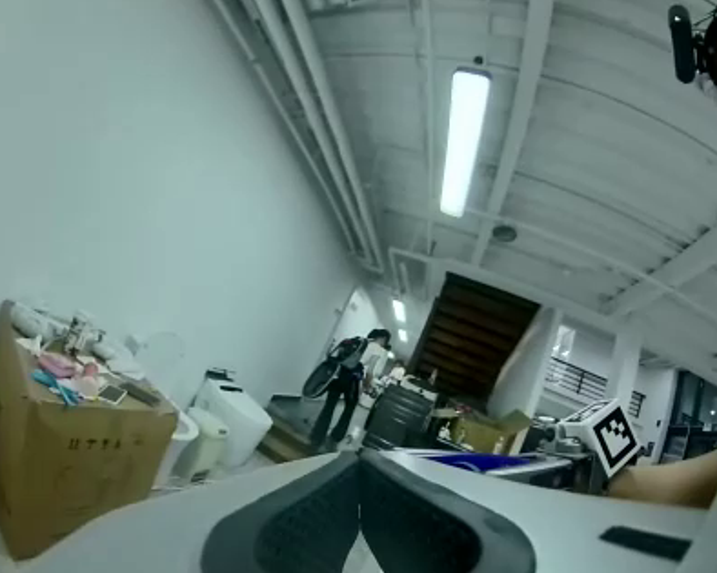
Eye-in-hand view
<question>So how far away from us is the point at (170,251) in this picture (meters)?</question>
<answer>1.45 m</answer>
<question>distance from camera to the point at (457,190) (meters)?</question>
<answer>1.85 m</answer>
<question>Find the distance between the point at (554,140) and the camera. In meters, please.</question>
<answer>1.48 m</answer>
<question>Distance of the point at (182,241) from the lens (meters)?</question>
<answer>1.51 m</answer>
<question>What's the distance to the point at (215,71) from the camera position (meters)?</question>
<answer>1.30 m</answer>
